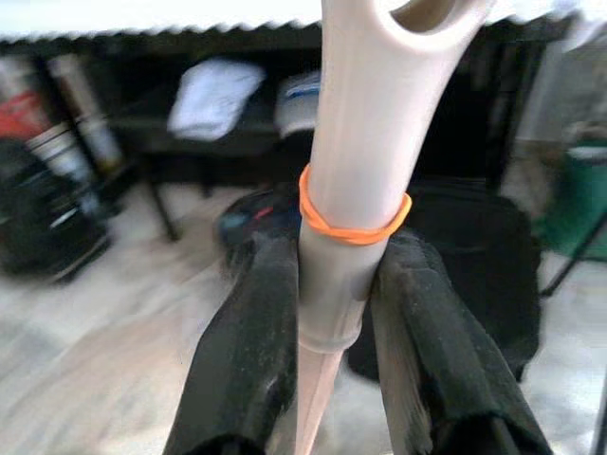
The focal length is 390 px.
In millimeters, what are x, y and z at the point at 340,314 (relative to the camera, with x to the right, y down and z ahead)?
(8, 22, 96)

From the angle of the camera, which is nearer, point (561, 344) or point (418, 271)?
point (418, 271)

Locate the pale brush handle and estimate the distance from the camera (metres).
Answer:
[357, 170], 0.068 metres

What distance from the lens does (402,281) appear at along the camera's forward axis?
0.072 m

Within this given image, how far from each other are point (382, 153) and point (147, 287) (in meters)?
1.189

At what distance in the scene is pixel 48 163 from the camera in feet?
3.505

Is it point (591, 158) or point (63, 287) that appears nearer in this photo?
point (591, 158)

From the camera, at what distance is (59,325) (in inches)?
41.40

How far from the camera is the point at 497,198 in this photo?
92.4cm

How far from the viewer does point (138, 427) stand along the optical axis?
829 millimetres

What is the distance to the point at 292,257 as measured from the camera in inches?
3.30

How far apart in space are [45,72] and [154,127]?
45.1cm

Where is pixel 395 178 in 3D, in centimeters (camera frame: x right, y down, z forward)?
(1.6, -0.8, 7.0)

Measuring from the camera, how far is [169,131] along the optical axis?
0.934 meters

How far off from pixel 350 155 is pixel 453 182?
1001 millimetres

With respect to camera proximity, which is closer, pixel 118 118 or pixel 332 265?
pixel 332 265

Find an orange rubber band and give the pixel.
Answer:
(353,233)

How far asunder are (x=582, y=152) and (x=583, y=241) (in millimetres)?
285

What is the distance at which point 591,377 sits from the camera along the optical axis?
82.2 cm
